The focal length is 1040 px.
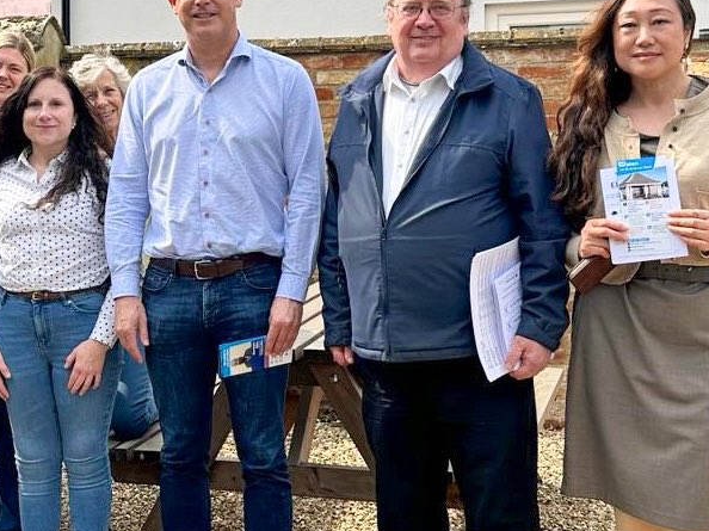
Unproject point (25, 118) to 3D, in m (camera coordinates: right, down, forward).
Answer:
(-1.12, -0.50, 3.50)

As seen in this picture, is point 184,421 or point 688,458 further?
point 184,421

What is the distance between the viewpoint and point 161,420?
3.35 meters

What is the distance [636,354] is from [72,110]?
202 cm

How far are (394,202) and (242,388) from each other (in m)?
0.81

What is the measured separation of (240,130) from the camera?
3.23 m

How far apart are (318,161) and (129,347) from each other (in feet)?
2.75

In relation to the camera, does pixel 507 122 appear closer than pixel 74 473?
Yes

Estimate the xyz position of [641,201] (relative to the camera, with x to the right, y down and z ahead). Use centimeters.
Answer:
(71, -16, 266)

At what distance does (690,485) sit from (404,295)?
879 millimetres

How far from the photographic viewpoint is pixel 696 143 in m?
2.74

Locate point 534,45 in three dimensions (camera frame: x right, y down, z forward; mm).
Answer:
(1006, -1236, 6034)

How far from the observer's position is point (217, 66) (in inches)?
131

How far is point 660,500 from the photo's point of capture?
273 centimetres

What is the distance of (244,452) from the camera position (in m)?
3.30

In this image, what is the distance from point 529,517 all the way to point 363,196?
3.35 ft

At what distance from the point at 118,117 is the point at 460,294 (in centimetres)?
200

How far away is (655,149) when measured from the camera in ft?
9.14

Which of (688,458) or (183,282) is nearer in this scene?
(688,458)

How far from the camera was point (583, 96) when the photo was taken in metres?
2.88

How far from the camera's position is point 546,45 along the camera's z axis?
6.02 meters
